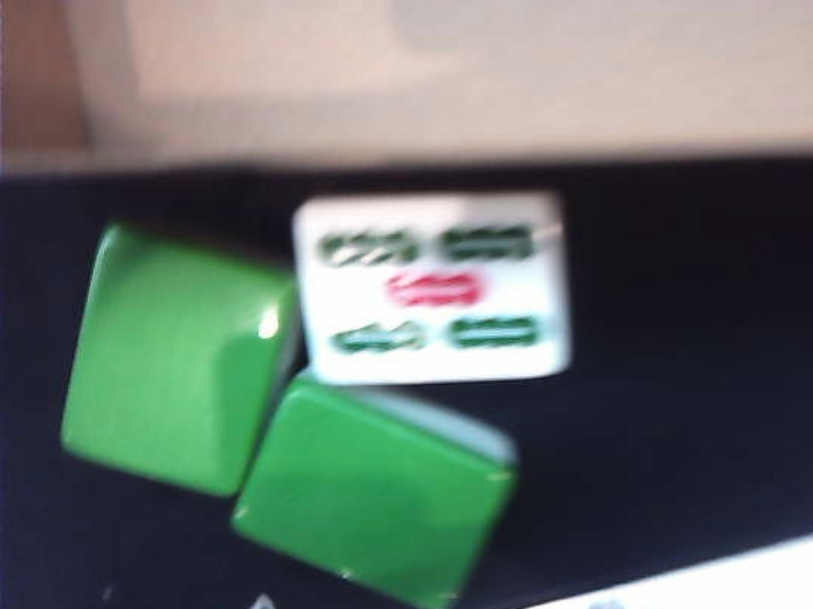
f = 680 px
Q: Let me know the depth of the green-backed tile located at 186,339.
A: roughly 4.7 in
Q: Planning a pinch grasp: is the green-backed tile located at 186,339 narrower than the 0.7 in finger gap?
A: no
